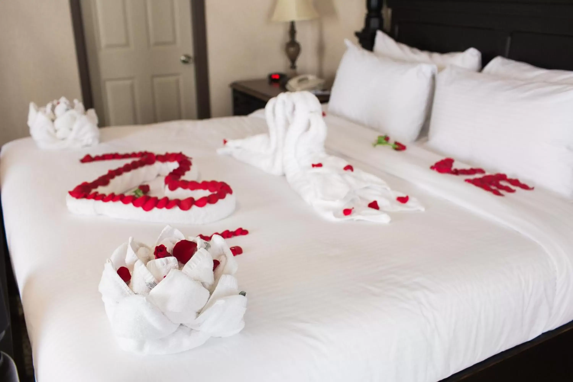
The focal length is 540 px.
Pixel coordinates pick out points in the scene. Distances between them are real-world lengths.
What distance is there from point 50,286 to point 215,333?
1.59ft

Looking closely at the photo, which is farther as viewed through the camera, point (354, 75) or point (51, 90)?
point (51, 90)

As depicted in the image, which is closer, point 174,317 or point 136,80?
point 174,317

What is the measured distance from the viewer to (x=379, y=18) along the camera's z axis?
3.16 m

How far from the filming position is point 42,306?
4.07 feet

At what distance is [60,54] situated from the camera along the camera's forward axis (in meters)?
3.30

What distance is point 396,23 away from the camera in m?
3.11

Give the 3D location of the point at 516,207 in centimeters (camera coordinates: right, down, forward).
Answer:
(70, 5, 162)

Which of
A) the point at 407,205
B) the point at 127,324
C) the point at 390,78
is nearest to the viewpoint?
the point at 127,324

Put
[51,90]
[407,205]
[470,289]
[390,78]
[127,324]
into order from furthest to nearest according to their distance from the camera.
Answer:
1. [51,90]
2. [390,78]
3. [407,205]
4. [470,289]
5. [127,324]

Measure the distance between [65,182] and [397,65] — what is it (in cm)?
152

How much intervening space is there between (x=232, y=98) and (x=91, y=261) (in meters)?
2.59

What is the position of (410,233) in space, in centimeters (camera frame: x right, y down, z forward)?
(36, 12, 155)

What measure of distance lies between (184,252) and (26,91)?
2.62 m

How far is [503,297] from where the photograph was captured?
1353 mm

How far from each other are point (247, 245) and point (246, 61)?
8.52ft

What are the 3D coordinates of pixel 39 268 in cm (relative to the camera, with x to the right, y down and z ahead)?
(-64, 20, 139)

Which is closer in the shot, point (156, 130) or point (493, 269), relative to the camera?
point (493, 269)

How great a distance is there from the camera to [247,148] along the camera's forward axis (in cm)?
220

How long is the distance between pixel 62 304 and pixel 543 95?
5.29ft

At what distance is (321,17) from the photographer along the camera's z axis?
3.83 m

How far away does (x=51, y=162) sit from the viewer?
2176mm

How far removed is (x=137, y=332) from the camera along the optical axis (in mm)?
1010
